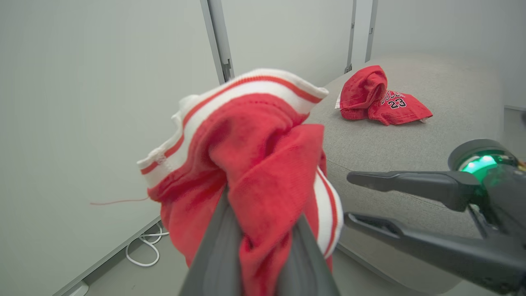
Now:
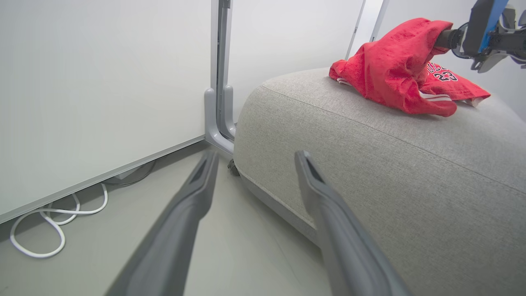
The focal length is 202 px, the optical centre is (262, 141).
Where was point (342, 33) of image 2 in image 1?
[340, 35]
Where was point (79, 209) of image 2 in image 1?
[162, 232]
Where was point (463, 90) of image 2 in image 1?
[409, 114]
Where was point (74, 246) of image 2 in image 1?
[165, 257]
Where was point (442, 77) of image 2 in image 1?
[393, 104]
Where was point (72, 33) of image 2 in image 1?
[139, 129]
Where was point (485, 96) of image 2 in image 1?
[429, 116]
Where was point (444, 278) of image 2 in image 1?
[394, 256]
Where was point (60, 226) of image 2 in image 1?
[153, 244]
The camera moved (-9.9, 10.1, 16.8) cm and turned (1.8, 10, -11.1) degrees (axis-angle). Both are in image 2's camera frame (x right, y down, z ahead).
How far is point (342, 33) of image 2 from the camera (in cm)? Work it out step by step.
Match in image 1: (340, 35)
Lens distortion: small
Without the rotation = (340, 35) rotated by (-1.8, -10, 11.1) degrees = (318, 61)
Shift in y = 61 - 33 = 28 px
Pixels from centre = 61 - 141 = -80 px
Depth = (focal length * move down - pixels from centre * move ahead) / shift = (202 * 10.1 - (-80) * 16.8) / 28 = (2040.2 - (-1344)) / 28 = 3384.2 / 28 = 120.9 cm
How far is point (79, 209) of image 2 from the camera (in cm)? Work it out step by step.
Match in image 1: (162, 232)
Lens distortion: too large to triangulate
Estimated depth ~ 48.2 cm
